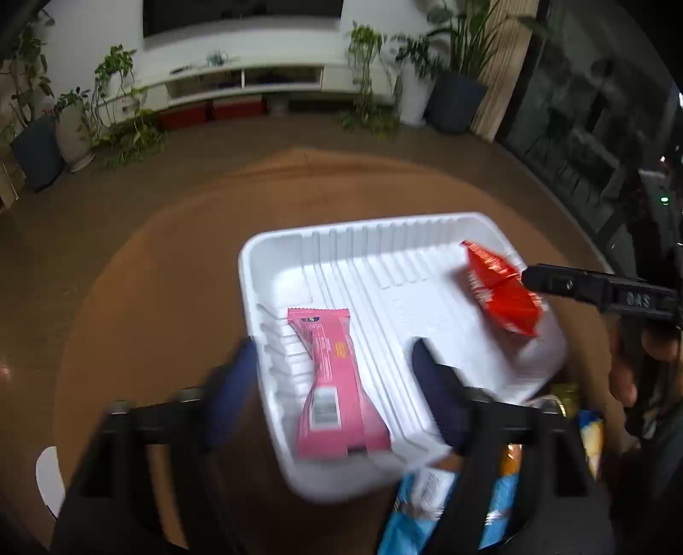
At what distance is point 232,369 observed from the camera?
8.9cm

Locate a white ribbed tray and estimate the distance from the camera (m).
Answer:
(282, 248), 0.233 m

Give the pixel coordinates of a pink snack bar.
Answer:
(335, 384)

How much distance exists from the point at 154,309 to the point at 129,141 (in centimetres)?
192.9

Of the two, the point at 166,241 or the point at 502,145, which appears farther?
the point at 502,145

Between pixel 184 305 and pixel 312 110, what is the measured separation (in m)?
2.097

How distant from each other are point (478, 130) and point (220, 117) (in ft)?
7.958

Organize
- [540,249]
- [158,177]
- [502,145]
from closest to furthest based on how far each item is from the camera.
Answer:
1. [540,249]
2. [158,177]
3. [502,145]

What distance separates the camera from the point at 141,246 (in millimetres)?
247

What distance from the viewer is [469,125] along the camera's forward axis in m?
2.056

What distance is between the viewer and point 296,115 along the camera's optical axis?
1.734 metres

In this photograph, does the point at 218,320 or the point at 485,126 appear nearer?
the point at 218,320

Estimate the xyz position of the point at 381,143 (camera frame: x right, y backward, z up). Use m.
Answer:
(0.333, -1.616, 0.909)

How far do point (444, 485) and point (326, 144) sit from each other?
66.35 inches

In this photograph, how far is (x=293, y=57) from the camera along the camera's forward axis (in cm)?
139.0

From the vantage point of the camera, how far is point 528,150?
2.032 m

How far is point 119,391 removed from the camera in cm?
15.6

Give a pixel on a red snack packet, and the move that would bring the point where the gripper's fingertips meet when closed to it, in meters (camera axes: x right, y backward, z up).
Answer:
[502, 286], offset (0.174, -0.100, 0.025)

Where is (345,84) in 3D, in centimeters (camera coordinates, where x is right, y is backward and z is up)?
(9.7, -152.1, 137.5)

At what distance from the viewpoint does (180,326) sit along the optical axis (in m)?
0.207
